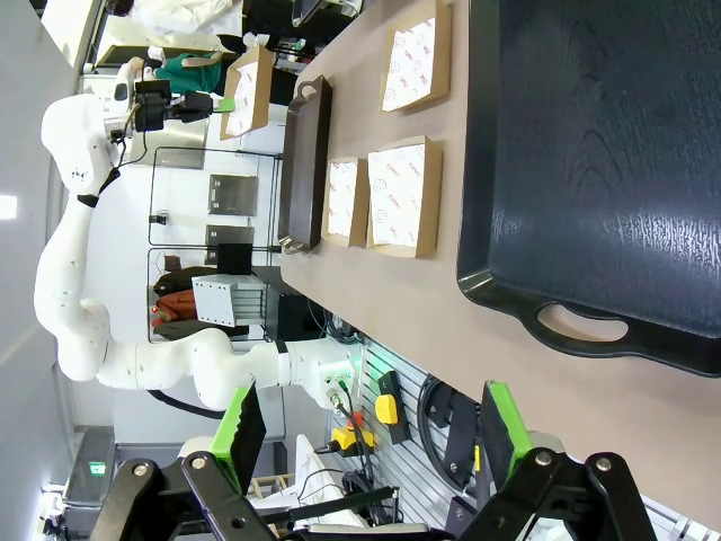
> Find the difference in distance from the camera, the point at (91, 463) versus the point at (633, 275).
The point at (91, 463) is 3.02 metres farther back.
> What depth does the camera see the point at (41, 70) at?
2.33 metres from the camera.
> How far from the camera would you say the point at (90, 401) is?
Around 3.64 metres.
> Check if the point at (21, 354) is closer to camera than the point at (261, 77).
nope
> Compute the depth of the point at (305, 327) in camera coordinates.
Estimated at 1.83 metres.
